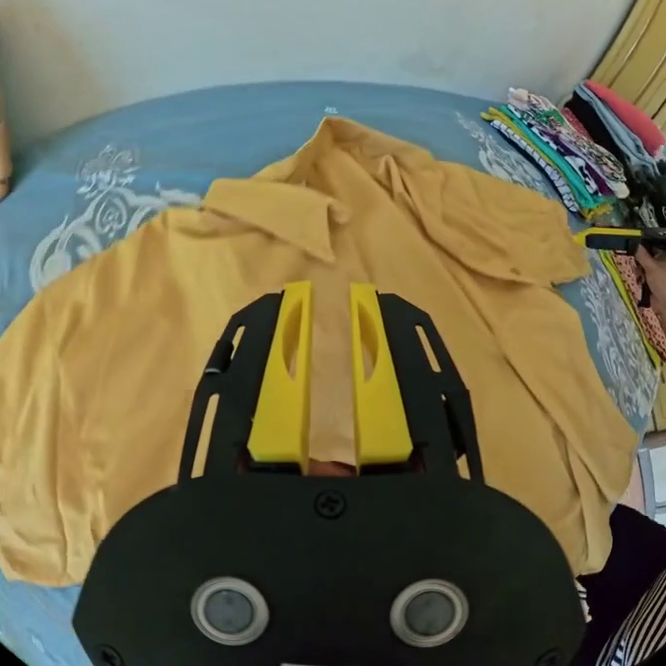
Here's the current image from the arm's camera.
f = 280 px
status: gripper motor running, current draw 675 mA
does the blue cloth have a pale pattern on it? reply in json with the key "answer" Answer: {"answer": "yes"}
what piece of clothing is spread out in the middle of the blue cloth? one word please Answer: shirt
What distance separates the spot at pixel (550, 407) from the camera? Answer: Roughly 30.6 centimeters from the viewpoint.
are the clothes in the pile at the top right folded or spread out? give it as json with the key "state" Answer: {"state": "folded"}
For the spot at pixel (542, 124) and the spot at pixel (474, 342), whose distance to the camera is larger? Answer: the spot at pixel (542, 124)
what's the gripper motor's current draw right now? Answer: 675 mA
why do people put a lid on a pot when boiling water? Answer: it keeps the heat in so the water boils faster.
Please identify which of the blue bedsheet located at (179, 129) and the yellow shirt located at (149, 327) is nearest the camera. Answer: It looks like the yellow shirt is nearer.
